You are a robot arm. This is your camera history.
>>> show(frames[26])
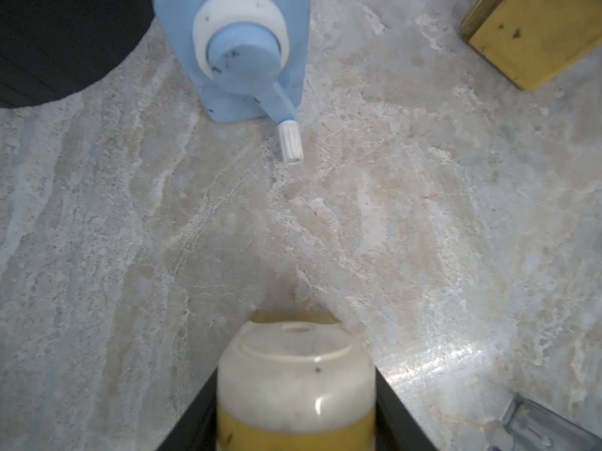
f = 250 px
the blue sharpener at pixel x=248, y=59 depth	9.0 centimetres
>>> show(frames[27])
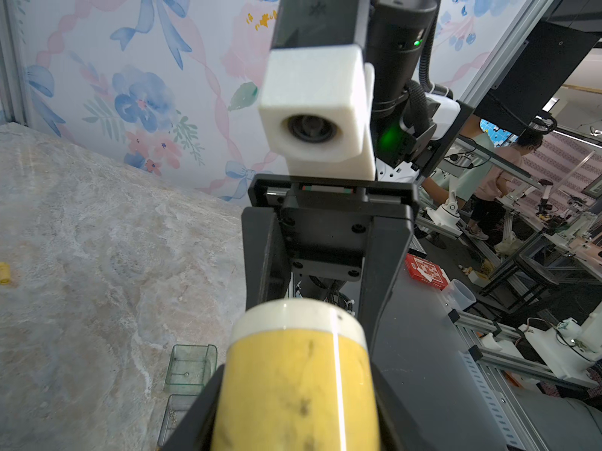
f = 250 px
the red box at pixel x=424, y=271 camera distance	85.8 centimetres
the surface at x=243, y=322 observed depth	7.9 centimetres
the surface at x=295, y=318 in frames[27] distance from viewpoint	7.4 centimetres
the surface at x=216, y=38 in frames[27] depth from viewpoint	55.5 centimetres
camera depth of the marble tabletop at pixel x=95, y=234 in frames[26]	14.2 centimetres
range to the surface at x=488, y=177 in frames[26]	15.9 centimetres
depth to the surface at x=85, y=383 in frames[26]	13.2 centimetres
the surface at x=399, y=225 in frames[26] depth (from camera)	15.2 centimetres
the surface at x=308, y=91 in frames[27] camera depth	7.5 centimetres
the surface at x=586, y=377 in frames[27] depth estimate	73.7 centimetres
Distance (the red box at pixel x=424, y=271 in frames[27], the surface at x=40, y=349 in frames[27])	92.6 centimetres
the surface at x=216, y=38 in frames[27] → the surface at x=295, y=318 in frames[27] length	65.8 centimetres
